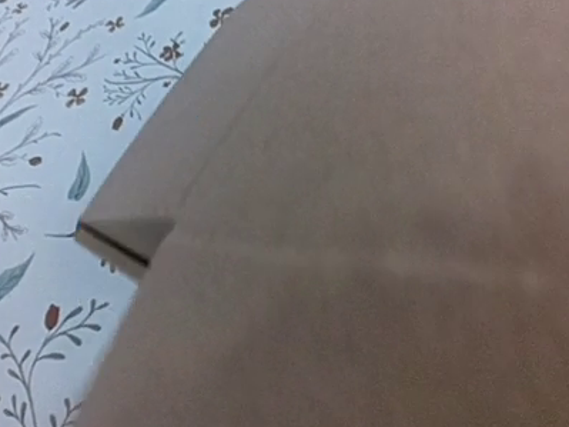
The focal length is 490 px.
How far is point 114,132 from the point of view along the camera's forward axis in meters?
0.233

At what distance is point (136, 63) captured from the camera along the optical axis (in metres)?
0.251

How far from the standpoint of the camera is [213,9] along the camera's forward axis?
0.261m

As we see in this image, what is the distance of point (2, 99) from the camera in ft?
0.834

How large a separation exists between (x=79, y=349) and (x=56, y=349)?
0.012 m

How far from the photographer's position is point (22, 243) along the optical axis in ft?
0.704

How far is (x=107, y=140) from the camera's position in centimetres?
23.2

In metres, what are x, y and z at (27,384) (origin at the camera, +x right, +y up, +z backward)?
(-0.113, -0.077, -0.187)

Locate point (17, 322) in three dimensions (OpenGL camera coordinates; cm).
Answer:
(-12.3, -5.2, -19.9)

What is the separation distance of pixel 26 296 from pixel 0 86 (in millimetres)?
140

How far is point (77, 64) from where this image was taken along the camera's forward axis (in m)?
0.256

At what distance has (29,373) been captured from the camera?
0.189m

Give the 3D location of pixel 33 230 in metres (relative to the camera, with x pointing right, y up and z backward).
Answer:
(-0.123, -0.010, -0.217)

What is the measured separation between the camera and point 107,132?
0.769 ft
